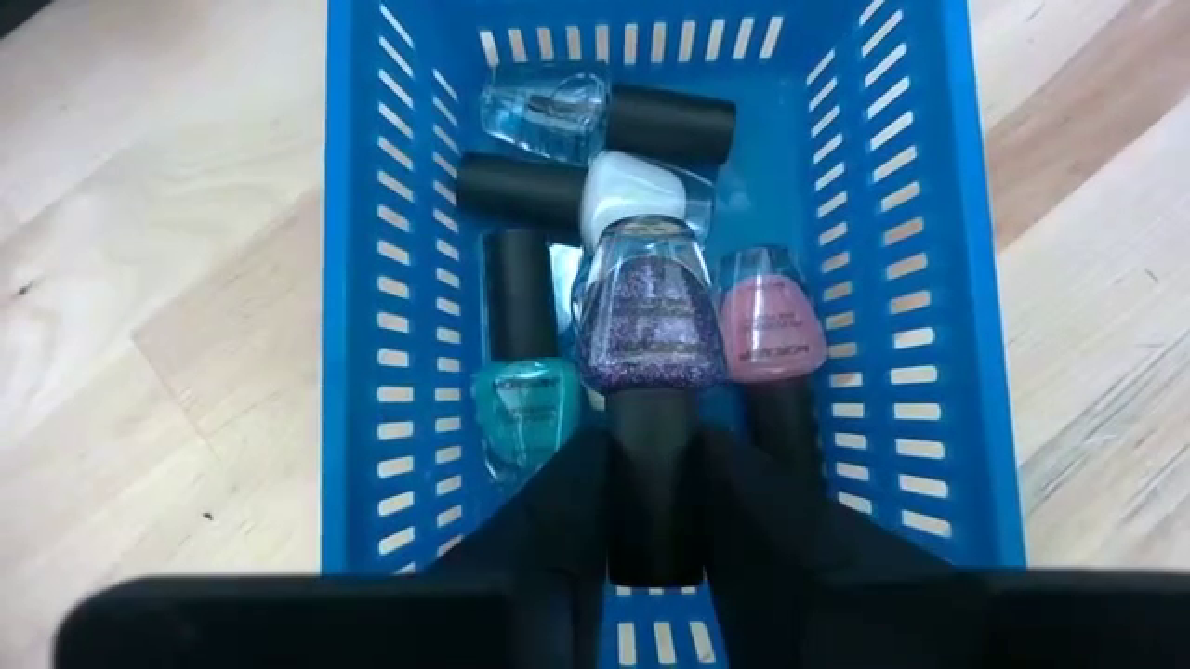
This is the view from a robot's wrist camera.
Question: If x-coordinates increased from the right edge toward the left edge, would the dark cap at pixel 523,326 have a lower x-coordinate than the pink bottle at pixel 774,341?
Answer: no

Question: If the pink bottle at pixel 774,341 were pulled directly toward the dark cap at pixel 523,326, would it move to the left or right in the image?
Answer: left

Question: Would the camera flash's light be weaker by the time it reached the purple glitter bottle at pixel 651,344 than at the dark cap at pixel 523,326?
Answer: no

